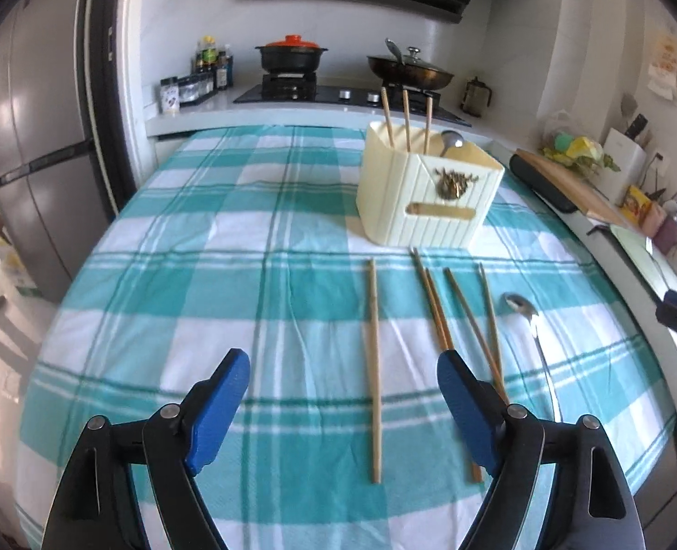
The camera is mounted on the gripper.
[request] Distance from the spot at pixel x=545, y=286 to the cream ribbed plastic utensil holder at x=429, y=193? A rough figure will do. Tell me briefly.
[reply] 9 inches
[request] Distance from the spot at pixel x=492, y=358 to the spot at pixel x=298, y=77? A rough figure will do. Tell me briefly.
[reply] 39 inches
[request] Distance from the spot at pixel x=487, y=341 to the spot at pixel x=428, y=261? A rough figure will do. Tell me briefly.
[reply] 5 inches
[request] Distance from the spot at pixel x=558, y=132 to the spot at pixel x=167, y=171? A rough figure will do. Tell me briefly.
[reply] 45 inches
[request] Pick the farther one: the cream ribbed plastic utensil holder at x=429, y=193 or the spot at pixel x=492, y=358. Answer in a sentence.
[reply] My answer is the cream ribbed plastic utensil holder at x=429, y=193.
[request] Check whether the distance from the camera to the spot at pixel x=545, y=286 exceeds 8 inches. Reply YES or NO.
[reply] YES
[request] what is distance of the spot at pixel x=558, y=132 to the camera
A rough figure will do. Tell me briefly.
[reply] Approximately 26 inches.
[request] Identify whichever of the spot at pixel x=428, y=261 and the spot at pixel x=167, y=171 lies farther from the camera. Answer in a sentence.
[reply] The spot at pixel x=167, y=171 is deeper.
